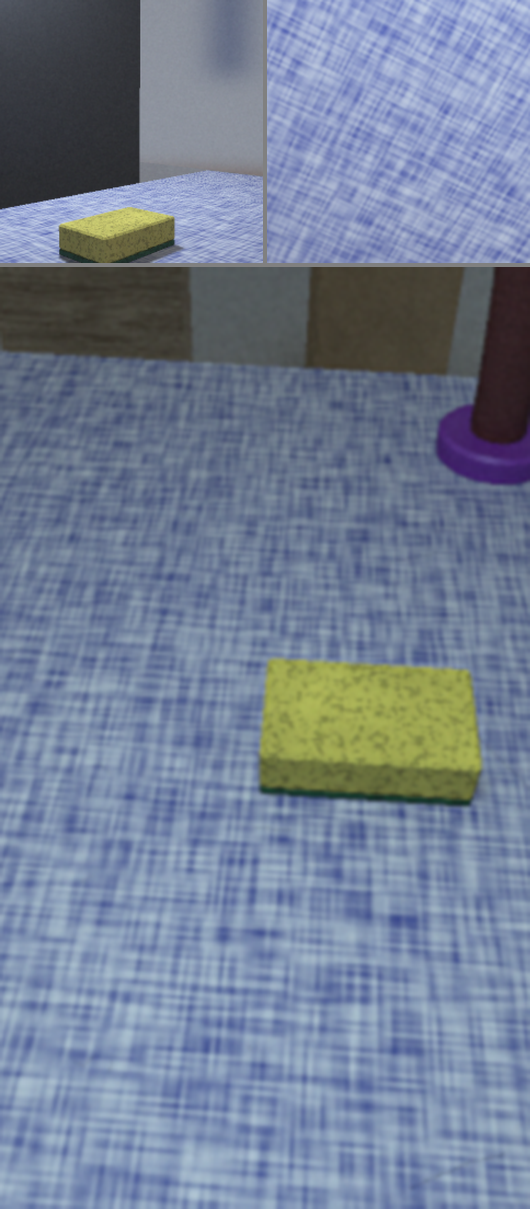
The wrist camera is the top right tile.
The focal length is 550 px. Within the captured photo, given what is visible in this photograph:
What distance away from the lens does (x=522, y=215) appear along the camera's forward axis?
0.476 meters

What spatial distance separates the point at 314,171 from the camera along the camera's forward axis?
0.463 m

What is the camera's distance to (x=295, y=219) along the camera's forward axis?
1.583 ft

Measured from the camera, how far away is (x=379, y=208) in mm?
476

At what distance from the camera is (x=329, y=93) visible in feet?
1.423

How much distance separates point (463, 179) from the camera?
46.3cm

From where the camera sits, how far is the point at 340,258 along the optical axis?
1.635 ft
